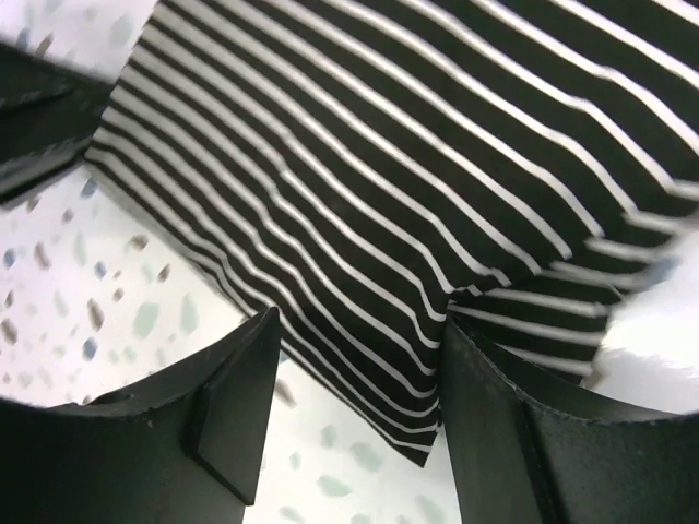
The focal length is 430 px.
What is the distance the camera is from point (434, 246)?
143mm

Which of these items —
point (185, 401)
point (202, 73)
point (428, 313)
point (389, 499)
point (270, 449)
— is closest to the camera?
point (185, 401)

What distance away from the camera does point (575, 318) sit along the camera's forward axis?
0.139m

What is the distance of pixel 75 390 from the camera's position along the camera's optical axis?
0.951 ft

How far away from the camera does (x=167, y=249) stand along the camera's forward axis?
23.2 centimetres

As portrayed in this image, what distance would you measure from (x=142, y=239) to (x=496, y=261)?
0.195m

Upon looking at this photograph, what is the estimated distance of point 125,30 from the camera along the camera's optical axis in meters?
0.225

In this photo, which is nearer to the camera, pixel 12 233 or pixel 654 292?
pixel 654 292

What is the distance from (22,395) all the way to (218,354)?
1.063 feet

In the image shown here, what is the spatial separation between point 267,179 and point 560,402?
5.12 inches

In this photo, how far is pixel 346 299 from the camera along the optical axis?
159mm

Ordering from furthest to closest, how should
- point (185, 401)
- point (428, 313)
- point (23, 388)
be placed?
point (23, 388)
point (428, 313)
point (185, 401)

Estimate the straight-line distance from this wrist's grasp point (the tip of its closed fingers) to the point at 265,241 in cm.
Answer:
5.1

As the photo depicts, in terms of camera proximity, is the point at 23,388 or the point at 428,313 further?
the point at 23,388

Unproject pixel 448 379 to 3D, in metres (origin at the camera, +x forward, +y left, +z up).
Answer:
(0.123, -0.026, -0.032)

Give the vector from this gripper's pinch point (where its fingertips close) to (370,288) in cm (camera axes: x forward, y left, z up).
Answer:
(0.5, -0.6, 1.1)

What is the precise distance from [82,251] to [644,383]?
30.0cm

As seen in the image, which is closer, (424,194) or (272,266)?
(424,194)

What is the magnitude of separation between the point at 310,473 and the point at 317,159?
0.495 ft

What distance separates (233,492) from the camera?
0.094 metres

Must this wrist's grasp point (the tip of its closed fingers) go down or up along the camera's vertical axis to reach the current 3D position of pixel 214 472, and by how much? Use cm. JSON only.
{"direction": "down", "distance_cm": 2.2}

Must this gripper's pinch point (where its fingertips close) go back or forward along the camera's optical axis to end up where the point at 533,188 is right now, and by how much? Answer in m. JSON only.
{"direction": "back", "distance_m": 0.020}

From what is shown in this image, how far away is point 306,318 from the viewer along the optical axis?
17.3cm

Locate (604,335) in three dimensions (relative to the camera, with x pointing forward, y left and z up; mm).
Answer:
(142, -82, -22)

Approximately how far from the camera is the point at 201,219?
0.184 metres

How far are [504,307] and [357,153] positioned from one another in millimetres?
72

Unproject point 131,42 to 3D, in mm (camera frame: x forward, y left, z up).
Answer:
(224, 120, 120)
